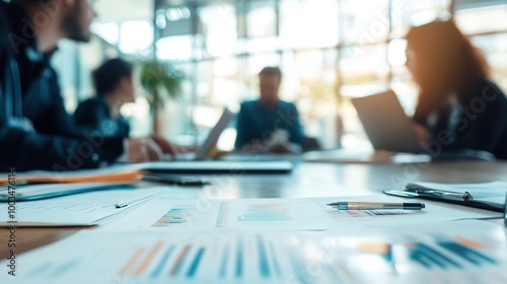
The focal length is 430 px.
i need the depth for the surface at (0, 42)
about 119cm
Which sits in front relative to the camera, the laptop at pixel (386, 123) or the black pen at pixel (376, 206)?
the black pen
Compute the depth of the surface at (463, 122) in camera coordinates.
about 155cm
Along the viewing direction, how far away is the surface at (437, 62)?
about 170cm
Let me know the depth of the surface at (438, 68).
about 169cm
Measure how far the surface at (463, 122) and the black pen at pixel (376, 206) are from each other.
about 108cm
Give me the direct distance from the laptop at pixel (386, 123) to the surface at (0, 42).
about 119cm
